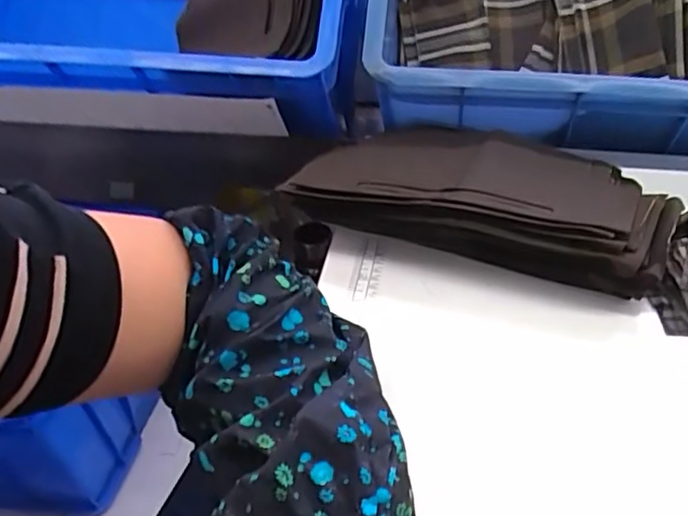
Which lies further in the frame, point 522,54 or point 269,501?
point 522,54

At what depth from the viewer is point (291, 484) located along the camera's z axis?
0.750 feet

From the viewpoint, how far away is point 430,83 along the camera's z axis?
0.547 metres

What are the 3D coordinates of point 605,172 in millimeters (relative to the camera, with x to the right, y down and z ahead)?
(241, -79, 499)

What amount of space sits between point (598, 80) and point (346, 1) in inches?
10.49

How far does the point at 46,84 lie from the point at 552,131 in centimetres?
48.9

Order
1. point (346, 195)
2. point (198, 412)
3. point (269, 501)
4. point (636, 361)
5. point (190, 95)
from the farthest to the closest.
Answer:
point (190, 95), point (346, 195), point (636, 361), point (198, 412), point (269, 501)

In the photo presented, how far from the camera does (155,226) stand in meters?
0.340

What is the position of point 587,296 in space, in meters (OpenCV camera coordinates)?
(0.187, 0.029, 0.407)

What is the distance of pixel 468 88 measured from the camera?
54.5cm

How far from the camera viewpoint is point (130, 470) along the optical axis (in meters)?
0.740

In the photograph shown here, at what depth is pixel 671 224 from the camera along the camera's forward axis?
0.405 meters

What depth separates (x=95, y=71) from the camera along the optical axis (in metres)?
0.610

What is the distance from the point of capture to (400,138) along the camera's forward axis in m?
0.564

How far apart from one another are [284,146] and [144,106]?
131mm

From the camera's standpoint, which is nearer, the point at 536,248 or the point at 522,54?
the point at 536,248

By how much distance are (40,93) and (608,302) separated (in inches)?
22.17

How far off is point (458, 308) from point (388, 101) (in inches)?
9.44

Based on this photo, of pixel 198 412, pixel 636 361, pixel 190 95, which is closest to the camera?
pixel 198 412

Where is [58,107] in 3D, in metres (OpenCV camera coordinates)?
(-0.265, -0.137, 0.647)

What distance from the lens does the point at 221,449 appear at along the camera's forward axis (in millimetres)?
272

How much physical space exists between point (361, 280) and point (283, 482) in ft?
0.765

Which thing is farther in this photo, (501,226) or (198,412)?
(501,226)
